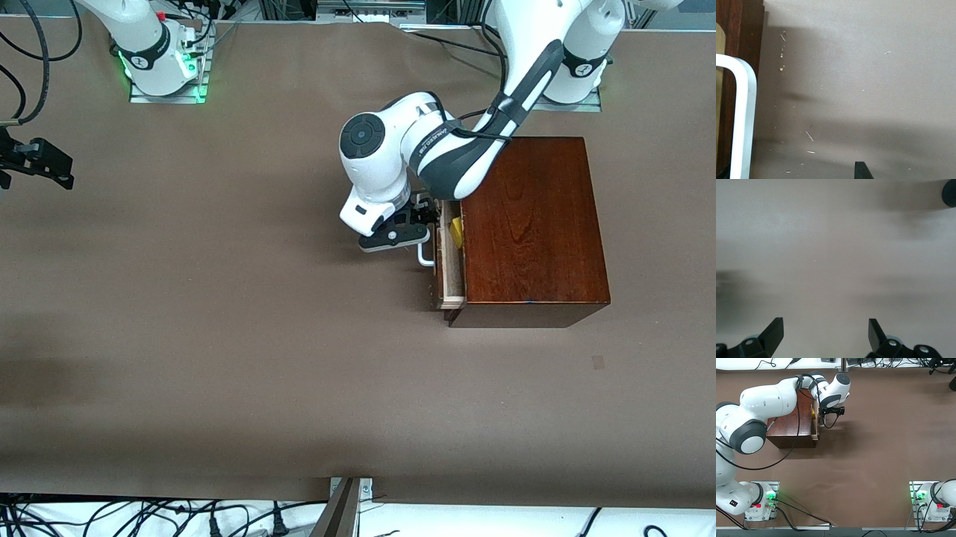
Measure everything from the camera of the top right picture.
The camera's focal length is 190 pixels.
the handle at (x=743, y=121) offset from fingertips ... left 3.0cm / up 5.0cm / back 4.7cm
